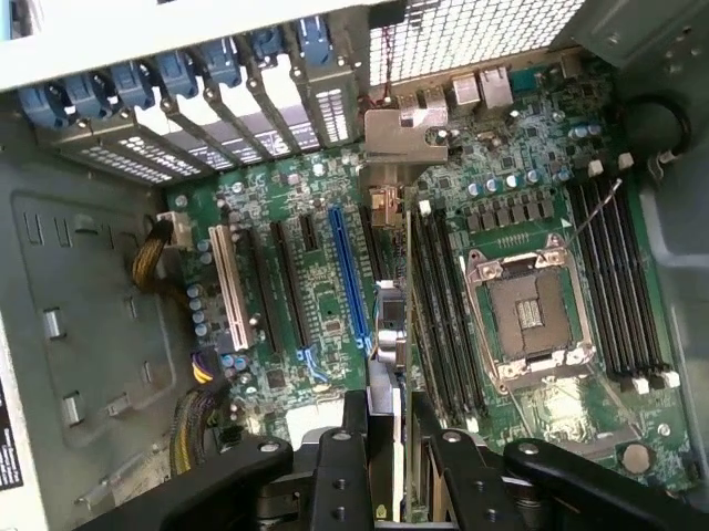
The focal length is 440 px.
In the real world, how wide is the CPU socket seen at x=517, y=292? -> ~0.076m
At what distance from the camera does the CPU socket seen at x=517, y=292 appear? -> ~0.298m
How far apart, point to point, are the green motherboard seen at x=501, y=198 and the CPU socket seen at x=517, y=292? -> ~0.066m
